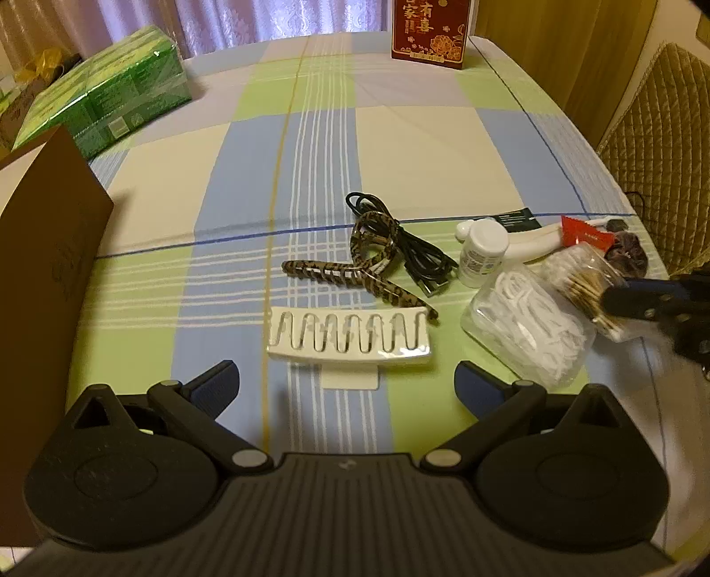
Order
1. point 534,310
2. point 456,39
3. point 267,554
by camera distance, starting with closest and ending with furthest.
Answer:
point 267,554 → point 534,310 → point 456,39

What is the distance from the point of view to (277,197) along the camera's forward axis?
0.275 meters

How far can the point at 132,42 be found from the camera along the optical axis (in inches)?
13.32

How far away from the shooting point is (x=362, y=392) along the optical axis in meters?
0.194

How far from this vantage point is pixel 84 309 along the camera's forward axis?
0.228 meters

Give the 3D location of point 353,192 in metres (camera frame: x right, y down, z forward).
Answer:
(0.004, -0.070, 0.248)

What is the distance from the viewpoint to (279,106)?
1.144 ft

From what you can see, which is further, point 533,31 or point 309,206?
point 533,31

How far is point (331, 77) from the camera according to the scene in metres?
0.379

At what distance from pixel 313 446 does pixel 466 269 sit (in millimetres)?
150

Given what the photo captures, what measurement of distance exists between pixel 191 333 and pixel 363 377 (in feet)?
0.408

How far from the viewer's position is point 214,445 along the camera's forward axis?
2.51 inches

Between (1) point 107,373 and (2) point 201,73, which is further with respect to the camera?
(2) point 201,73

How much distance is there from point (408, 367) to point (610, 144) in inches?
33.65

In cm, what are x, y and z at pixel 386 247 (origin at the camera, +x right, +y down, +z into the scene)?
(2.5, -2.4, 21.5)

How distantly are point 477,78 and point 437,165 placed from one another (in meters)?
0.229

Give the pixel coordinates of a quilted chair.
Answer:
(661, 146)

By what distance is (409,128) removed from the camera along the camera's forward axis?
0.317 m
